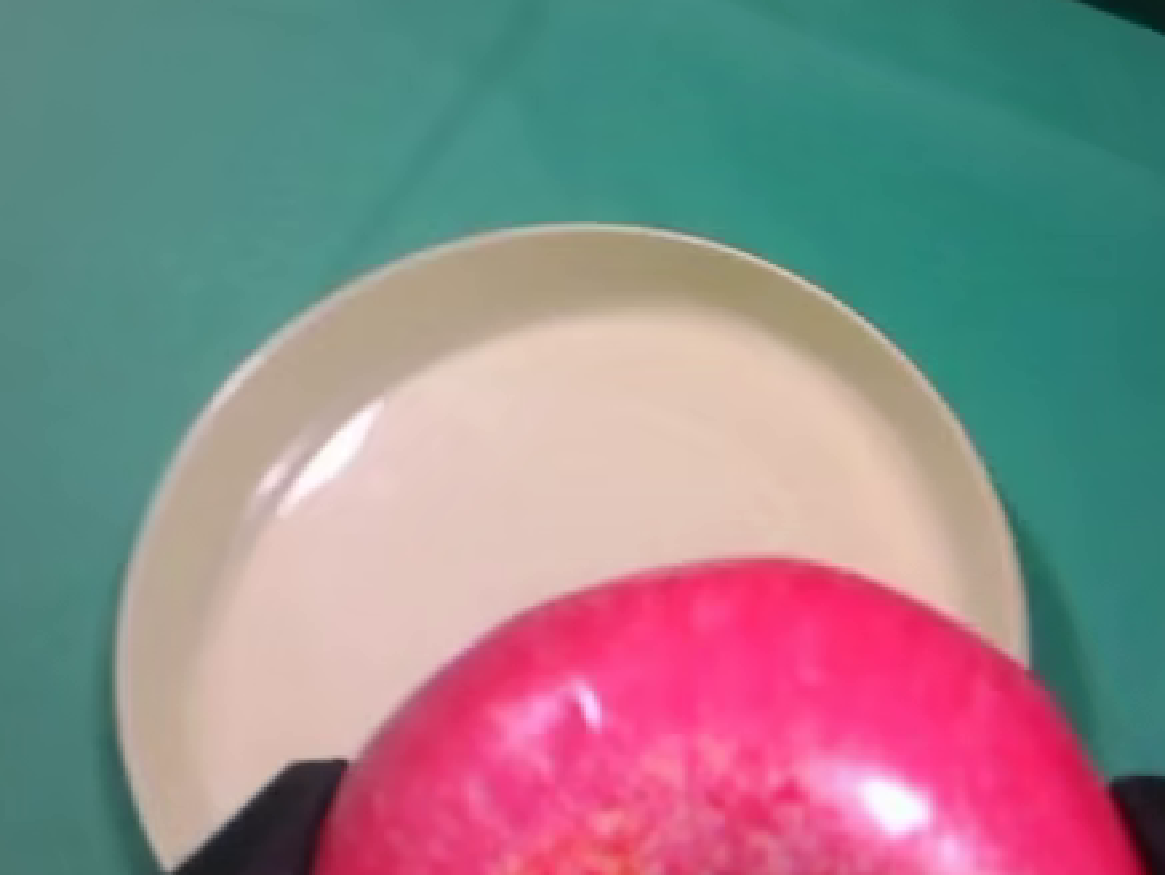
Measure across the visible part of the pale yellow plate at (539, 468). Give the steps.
Physical span ≈ 17.8 cm
Opposite edges: (120, 602), (941, 402)
Apparent span = √((941 − 120)² + (602 − 402)²) = 845 px
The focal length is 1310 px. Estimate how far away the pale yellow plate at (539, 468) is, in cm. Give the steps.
Depth = focal length × physical span / apparent span = 1310 × 17.8 / 845 = 27.6 cm
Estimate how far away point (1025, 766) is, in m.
0.09
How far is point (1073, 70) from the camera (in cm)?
35.0
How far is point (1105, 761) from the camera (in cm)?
27.4
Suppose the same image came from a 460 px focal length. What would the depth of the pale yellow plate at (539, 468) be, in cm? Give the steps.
Depth = focal length × physical span / apparent span = 460 × 17.8 / 845 = 9.7 cm
